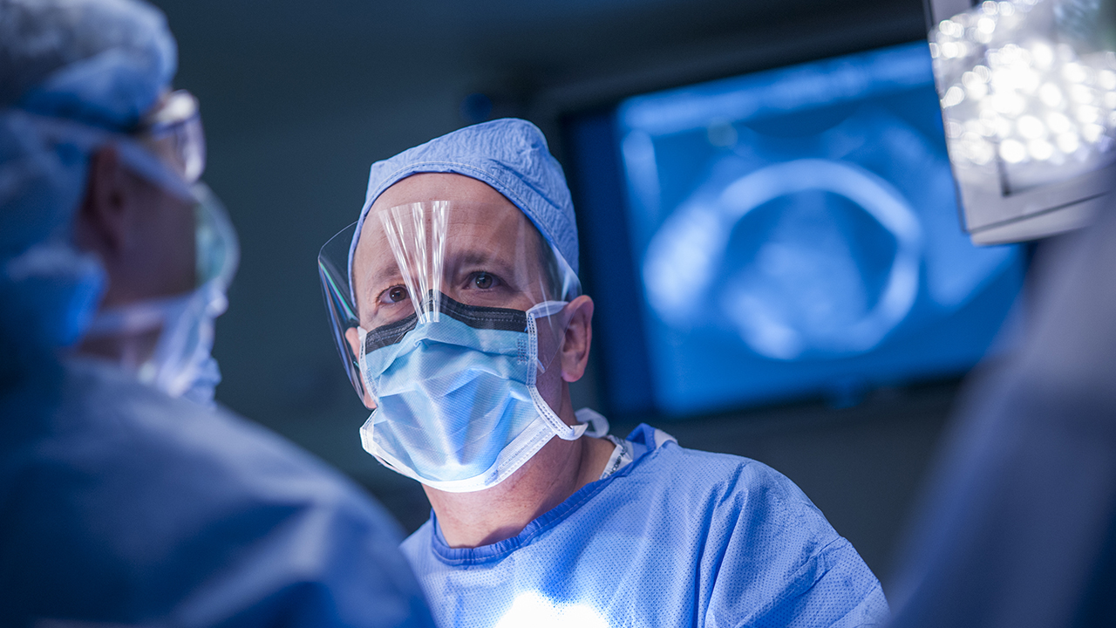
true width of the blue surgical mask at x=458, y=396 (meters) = 0.167
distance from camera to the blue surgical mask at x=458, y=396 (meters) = 0.700
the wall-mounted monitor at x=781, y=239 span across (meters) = 0.644
